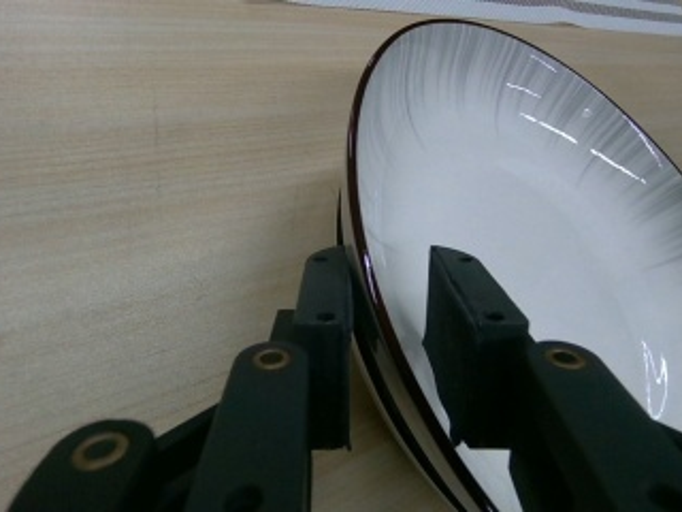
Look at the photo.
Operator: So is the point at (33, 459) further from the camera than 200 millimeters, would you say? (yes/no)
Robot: no
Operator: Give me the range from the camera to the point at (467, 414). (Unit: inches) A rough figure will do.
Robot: Close to 3 inches.
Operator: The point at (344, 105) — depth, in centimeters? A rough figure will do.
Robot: The point at (344, 105) sits about 19 centimeters away.
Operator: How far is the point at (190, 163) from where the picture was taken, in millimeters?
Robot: That's 153 millimeters.
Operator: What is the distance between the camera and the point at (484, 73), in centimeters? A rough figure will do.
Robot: 17 centimeters or so.
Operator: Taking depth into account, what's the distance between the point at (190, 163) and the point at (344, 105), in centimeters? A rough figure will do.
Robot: roughly 7 centimeters
